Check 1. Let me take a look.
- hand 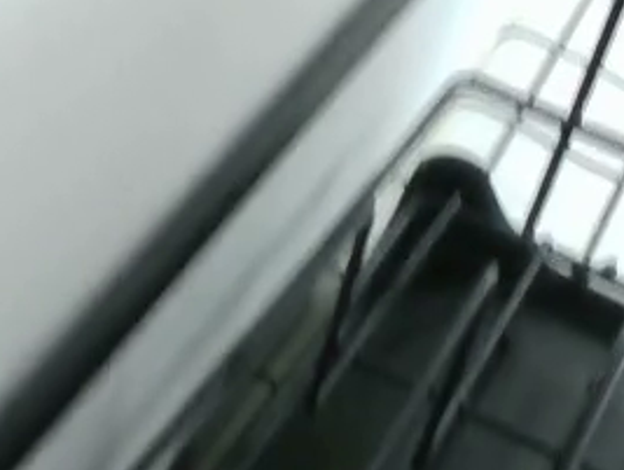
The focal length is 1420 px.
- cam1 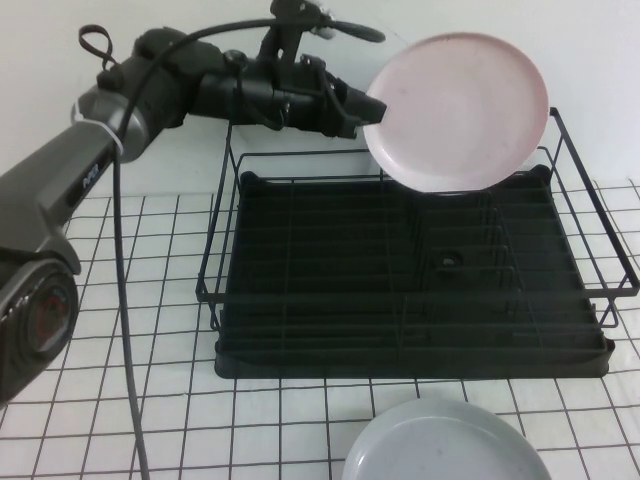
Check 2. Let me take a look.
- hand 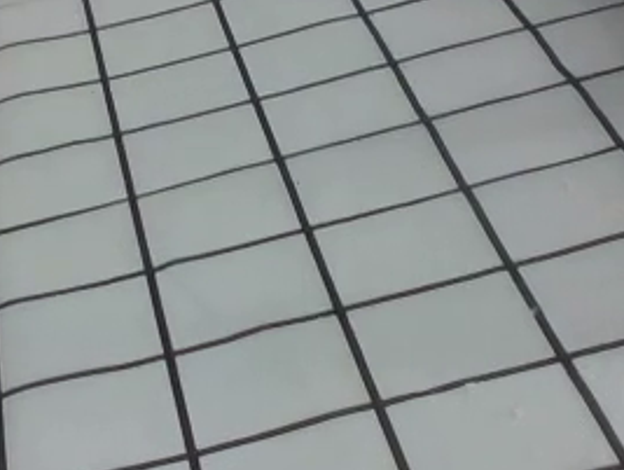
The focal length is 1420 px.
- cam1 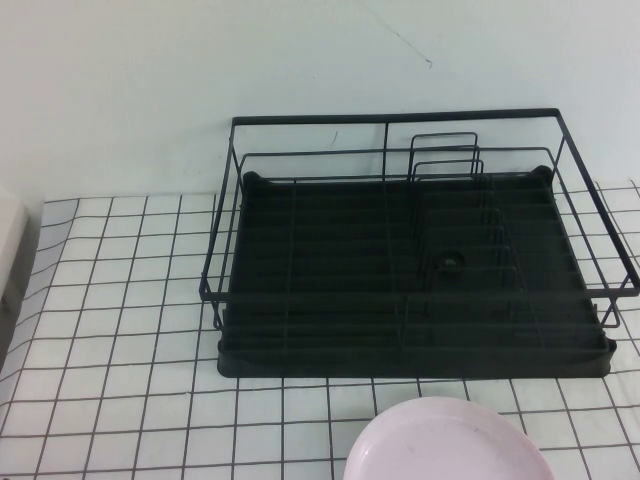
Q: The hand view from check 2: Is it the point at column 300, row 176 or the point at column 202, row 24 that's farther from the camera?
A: The point at column 202, row 24.
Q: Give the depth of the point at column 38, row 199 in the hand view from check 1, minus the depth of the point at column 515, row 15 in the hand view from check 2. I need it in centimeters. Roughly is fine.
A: -34 centimetres.
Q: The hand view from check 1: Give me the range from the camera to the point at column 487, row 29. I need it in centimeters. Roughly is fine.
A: 48 centimetres.
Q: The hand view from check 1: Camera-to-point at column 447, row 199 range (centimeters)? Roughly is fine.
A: 41 centimetres.
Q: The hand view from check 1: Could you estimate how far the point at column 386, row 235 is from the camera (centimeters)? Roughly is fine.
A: 40 centimetres.
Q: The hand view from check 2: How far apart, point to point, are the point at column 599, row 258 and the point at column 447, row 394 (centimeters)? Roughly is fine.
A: 7 centimetres.
